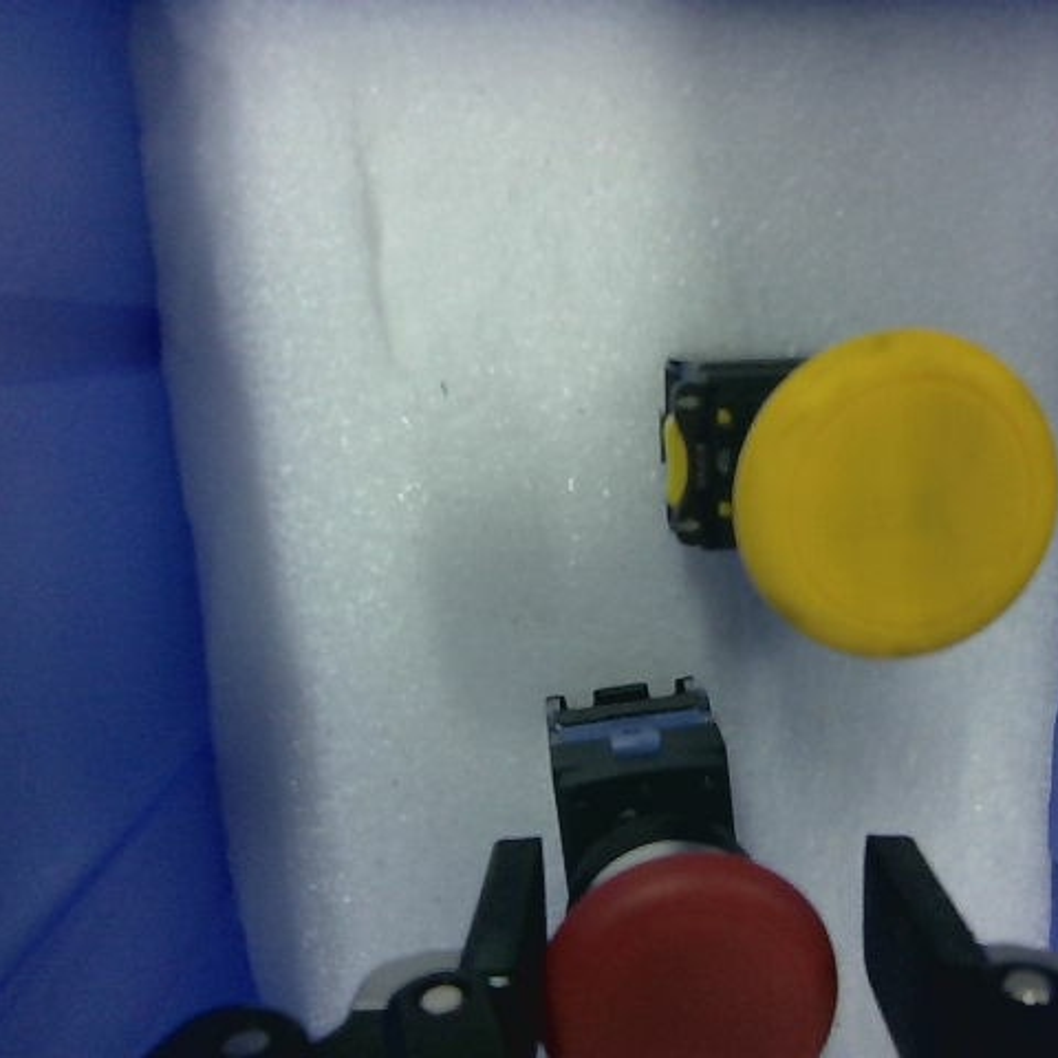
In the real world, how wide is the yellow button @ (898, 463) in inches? Maybe 1.5 in.
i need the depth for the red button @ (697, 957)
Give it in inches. Somewhere near 4.8 in.
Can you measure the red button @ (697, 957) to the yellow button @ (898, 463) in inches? Around 2.5 in.
